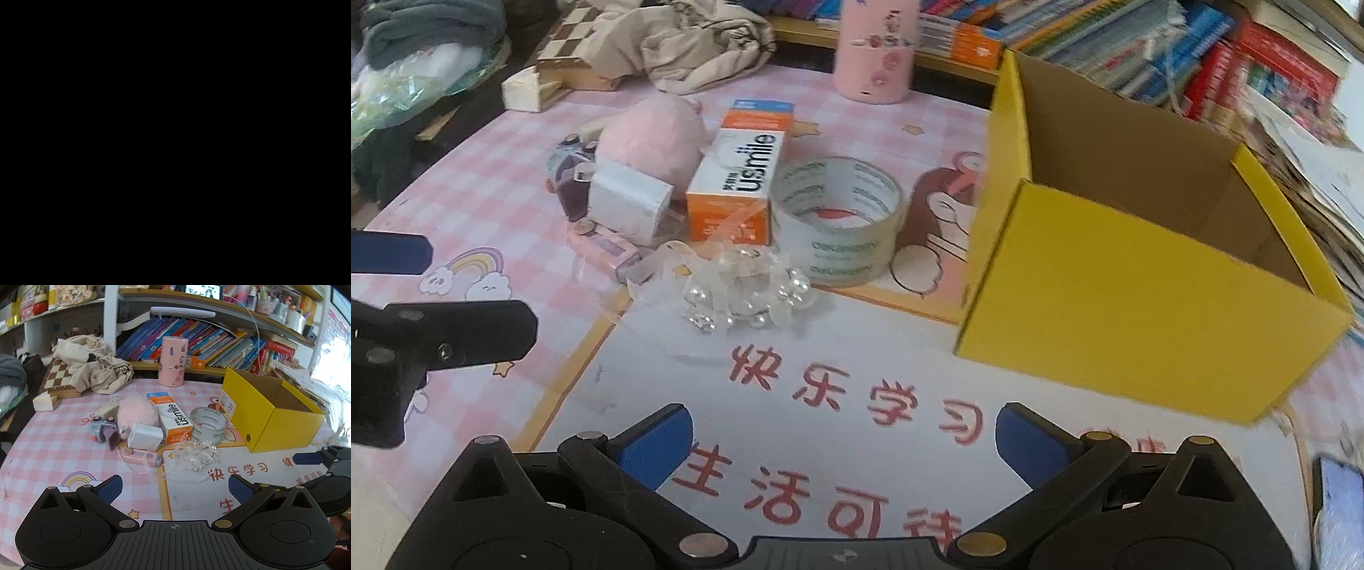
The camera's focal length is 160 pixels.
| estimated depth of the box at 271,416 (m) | 0.264 |
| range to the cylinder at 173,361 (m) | 0.464 |
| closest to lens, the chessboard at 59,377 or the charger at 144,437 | charger |
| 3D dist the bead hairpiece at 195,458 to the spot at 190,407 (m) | 0.181 |
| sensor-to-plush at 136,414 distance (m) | 0.278 |
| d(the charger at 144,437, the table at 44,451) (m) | 0.224 |
